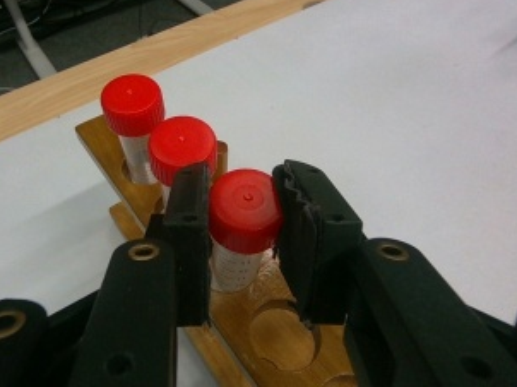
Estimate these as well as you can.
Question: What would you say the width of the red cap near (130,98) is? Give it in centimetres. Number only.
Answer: 2.0

